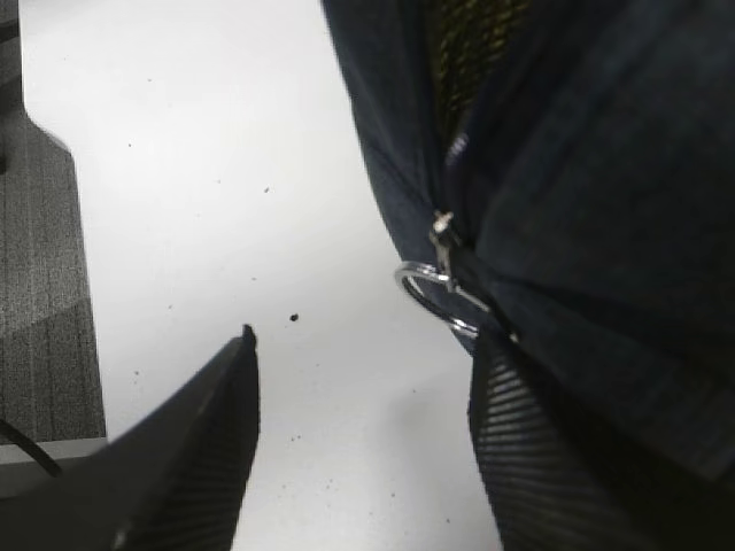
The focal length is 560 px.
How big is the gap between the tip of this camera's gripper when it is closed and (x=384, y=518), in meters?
0.087

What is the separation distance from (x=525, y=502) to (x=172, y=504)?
53mm

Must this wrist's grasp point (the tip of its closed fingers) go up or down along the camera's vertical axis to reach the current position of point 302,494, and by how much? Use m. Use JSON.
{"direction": "down", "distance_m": 0.056}

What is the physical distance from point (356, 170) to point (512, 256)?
0.567ft

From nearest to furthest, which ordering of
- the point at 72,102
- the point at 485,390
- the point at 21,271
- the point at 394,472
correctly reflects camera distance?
the point at 485,390 → the point at 394,472 → the point at 72,102 → the point at 21,271

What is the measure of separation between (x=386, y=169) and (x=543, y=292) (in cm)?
4.0

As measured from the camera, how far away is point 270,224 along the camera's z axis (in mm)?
249

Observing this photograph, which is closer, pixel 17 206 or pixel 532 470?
pixel 532 470

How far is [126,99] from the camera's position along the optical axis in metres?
0.310

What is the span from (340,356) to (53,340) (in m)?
1.237

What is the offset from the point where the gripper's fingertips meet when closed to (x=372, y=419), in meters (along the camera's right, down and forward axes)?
(0.002, 0.033, 0.078)

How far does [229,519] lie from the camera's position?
0.099 m

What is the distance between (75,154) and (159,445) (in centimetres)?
26.5

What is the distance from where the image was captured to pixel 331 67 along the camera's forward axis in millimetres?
288

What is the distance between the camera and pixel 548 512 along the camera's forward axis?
0.079 meters

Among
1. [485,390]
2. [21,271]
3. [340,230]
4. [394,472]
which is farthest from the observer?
[21,271]

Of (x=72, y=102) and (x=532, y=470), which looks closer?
(x=532, y=470)

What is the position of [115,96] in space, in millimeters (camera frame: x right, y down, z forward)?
(-140, -87, 313)

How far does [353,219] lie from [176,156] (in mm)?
103

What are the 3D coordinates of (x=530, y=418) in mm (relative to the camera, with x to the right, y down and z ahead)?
(25, 25, 87)

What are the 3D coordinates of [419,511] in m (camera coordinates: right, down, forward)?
(0.016, 0.083, 0.182)

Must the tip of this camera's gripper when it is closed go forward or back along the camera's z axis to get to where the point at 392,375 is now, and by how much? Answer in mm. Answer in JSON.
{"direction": "forward", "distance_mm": 83}

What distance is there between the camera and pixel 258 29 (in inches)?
12.38

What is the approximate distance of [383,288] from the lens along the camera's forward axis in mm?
222

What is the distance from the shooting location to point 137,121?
0.300 m

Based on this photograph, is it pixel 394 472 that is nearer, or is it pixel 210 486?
pixel 210 486

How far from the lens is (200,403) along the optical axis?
0.088 meters
